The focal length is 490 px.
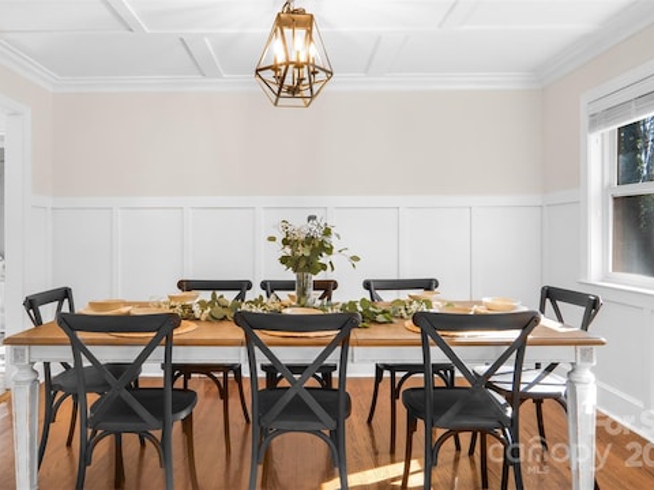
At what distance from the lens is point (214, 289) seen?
322cm

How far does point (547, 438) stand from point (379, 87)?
112 inches

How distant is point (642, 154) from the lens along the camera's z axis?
3.21 metres

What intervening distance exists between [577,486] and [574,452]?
144mm

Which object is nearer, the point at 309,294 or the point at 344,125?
the point at 309,294

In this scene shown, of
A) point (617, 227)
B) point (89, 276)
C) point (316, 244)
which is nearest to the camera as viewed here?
point (316, 244)

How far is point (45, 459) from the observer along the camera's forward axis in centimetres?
252

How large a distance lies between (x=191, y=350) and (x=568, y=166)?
3.16 m

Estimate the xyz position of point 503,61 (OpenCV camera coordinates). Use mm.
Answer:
(1341, -1402, 3867)

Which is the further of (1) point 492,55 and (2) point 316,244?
(1) point 492,55

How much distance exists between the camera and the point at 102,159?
4.08 m

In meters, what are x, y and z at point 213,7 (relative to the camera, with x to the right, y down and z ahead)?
(-0.67, -1.39, 2.83)

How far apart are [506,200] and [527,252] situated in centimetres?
48

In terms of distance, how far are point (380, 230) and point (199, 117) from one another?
1.81 metres

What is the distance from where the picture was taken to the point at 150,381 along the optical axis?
155 inches

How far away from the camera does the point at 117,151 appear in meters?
4.09

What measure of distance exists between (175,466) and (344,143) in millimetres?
2789

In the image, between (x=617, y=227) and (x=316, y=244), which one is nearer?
(x=316, y=244)

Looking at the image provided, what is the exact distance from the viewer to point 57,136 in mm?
4063

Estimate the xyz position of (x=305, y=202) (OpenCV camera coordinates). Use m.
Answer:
(-0.18, -0.36, 4.16)

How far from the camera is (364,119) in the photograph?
4.19 meters

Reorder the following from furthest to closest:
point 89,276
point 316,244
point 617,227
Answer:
1. point 89,276
2. point 617,227
3. point 316,244

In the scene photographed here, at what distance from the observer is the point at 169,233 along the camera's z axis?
13.5 feet
